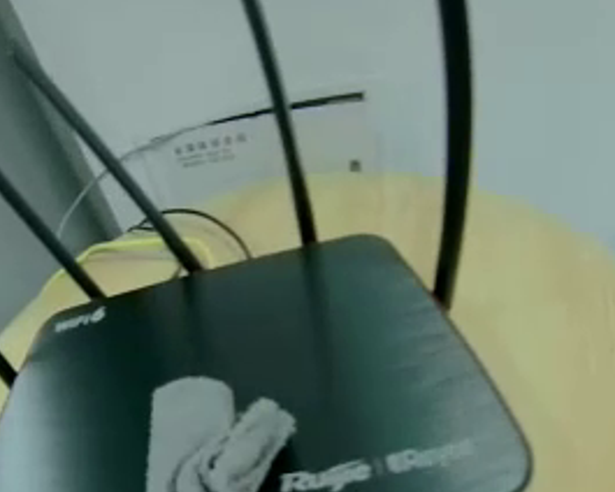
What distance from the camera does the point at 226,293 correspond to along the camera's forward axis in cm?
20.3

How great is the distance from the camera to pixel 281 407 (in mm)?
133

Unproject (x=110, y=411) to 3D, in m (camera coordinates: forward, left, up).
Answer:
(0.133, 0.091, -0.077)

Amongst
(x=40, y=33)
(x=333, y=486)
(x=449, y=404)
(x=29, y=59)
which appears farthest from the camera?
(x=40, y=33)

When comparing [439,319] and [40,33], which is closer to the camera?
[439,319]

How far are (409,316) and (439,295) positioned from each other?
4.0 cm

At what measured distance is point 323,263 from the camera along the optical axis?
0.712ft

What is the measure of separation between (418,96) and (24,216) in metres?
0.46

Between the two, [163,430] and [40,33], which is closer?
[163,430]

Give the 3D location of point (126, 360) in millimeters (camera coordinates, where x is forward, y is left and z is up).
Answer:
(162, 95, -59)

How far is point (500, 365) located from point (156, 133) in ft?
1.58

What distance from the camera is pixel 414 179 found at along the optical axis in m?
0.42

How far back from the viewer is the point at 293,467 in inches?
4.34

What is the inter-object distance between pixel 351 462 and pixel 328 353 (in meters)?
0.05

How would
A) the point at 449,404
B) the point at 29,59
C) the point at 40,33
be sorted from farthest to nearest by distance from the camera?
the point at 40,33 → the point at 29,59 → the point at 449,404

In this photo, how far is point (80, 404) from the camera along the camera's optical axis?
0.14 m

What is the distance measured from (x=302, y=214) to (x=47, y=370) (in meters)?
0.19

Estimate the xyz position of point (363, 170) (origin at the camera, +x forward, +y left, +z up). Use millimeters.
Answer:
(475, -72, 97)

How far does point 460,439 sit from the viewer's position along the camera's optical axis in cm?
11.6

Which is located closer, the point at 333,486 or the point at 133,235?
the point at 333,486

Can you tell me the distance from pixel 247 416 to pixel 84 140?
0.18 m

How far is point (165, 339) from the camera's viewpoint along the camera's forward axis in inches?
6.82

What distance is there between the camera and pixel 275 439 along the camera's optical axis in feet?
0.37
